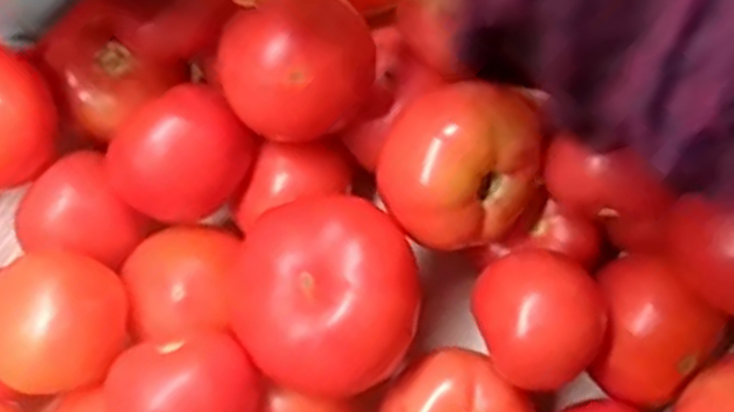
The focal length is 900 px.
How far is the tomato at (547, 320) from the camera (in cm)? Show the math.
Edge pixels: (539, 249), (539, 392)
True size ≈ 6.9 cm
Size in pixels = 392 - 249 = 143 px
Distance = focal length * true size / size in pixels = 900 * 6.9 / 143 = 43.4 cm
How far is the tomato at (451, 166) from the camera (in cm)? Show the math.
Edge pixels: (460, 82), (460, 251)
True size ≈ 8.2 cm
Size in pixels = 251 - 82 = 169 px
Distance = focal length * true size / size in pixels = 900 * 8.2 / 169 = 43.7 cm
